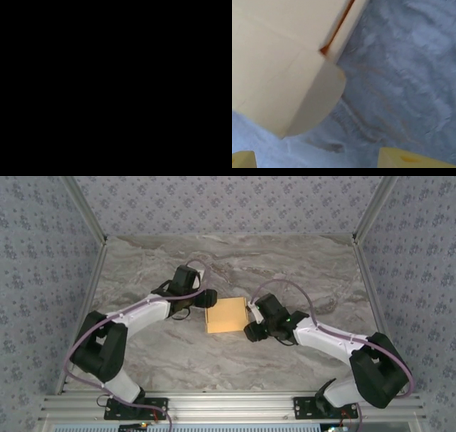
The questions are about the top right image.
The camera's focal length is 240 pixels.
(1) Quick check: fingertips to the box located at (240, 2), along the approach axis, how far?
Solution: Around 4.2 cm
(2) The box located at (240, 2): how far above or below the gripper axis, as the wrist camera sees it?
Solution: Up by 5.3 cm
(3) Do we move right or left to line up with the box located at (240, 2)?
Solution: Left
